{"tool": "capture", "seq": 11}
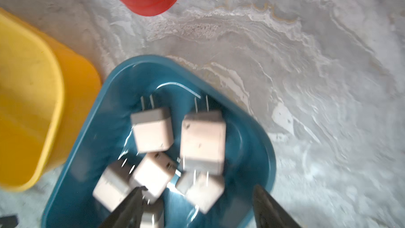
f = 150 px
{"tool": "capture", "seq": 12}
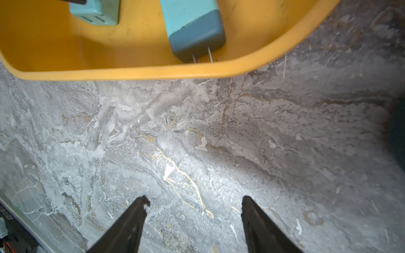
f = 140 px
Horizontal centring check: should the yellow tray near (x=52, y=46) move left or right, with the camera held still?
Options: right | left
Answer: right
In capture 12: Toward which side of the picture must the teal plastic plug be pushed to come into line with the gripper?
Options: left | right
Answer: right
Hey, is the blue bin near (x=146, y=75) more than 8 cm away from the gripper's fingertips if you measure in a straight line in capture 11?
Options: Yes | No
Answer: Yes
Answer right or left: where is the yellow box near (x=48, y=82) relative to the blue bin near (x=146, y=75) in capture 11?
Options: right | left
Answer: left
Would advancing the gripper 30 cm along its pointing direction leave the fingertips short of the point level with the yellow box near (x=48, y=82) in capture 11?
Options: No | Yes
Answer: No
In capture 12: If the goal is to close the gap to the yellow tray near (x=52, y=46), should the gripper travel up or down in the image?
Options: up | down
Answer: up
